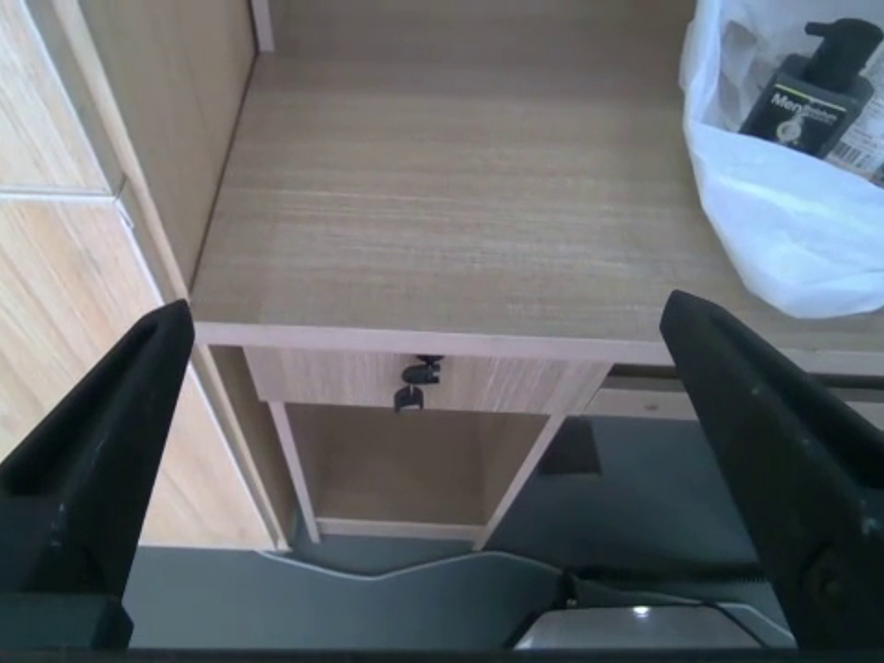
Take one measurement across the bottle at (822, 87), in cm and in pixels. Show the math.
Actual size ≈ 5.9 cm
Edge pixels: (783, 63), (859, 111)
Size in pixels = √((859 - 783)² + (111 - 63)²) = 90 px
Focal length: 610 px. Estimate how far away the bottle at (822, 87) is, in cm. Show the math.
Depth = focal length × actual size / size in pixels = 610 × 5.9 / 90 = 40.0 cm
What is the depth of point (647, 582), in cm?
100.2
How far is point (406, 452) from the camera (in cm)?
98.6
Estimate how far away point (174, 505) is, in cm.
80.6
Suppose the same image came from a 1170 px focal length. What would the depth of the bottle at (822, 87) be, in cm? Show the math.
Depth = focal length × actual size / size in pixels = 1170 × 5.9 / 90 = 76.7 cm
